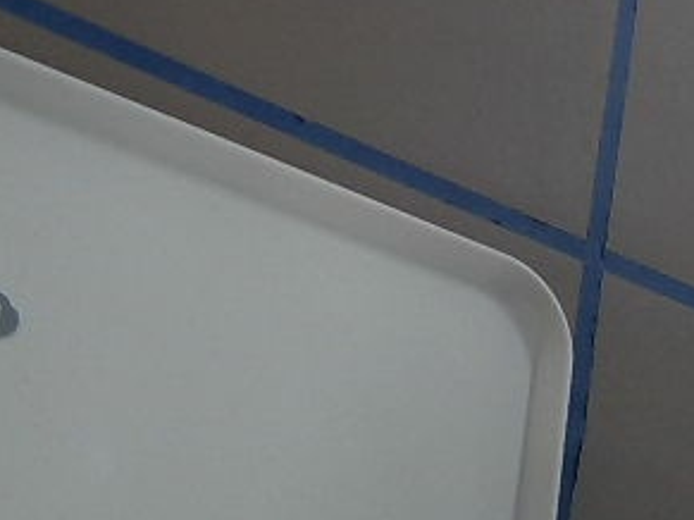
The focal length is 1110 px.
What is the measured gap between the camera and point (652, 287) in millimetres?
460

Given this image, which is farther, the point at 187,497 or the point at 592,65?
the point at 592,65

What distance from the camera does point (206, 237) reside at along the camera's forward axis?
38.7 cm

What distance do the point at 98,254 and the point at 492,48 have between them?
0.193 meters

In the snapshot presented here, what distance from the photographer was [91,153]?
381 millimetres

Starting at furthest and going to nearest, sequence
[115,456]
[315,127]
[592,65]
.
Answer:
[592,65] > [315,127] > [115,456]

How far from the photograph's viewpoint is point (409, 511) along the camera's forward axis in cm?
38.3

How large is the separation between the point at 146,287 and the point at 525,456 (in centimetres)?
14.9

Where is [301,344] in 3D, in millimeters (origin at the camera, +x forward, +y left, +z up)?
(388, 15, -29)

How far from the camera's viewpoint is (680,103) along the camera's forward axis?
0.503 meters

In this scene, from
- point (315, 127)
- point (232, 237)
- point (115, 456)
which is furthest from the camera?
point (315, 127)

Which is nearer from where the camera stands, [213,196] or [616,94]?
[213,196]

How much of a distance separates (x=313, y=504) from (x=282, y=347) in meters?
0.053

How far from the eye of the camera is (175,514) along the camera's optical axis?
1.159 ft

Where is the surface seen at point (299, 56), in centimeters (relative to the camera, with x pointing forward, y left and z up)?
(42.9, 1.8, 7.9)

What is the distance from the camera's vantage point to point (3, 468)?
0.339 meters

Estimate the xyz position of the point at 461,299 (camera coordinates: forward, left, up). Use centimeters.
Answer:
(41.8, -4.3, -1.5)

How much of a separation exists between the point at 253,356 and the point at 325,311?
0.103 feet

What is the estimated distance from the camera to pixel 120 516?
0.347m

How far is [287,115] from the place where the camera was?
41.8cm

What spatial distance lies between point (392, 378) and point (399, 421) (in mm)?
15

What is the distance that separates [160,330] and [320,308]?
5.7 centimetres

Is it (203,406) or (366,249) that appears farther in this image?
(366,249)
